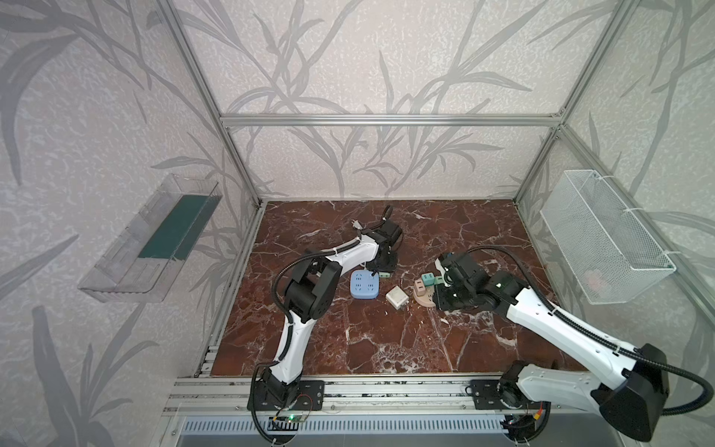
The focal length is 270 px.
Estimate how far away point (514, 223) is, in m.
1.166
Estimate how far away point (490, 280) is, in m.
0.557
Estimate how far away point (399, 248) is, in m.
0.875
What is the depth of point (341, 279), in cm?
98.6
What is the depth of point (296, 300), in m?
0.566
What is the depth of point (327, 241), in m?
1.097
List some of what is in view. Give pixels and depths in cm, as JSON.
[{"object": "white plug adapter", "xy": [396, 296], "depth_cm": 91.5}, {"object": "aluminium frame", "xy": [316, 396], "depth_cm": 74.7}]
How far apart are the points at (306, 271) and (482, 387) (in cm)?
59.8
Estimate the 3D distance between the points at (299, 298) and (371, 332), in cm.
38.9
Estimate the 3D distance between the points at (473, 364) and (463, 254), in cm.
41.3
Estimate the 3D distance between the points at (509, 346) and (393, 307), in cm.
37.3
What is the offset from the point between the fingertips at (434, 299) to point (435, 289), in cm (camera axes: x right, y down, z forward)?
-1.6, -5.0, -9.1
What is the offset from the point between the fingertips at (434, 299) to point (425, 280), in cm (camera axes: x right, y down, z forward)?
-0.2, -2.9, 12.0
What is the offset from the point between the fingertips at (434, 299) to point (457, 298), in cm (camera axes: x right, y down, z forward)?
2.6, -4.0, -13.6
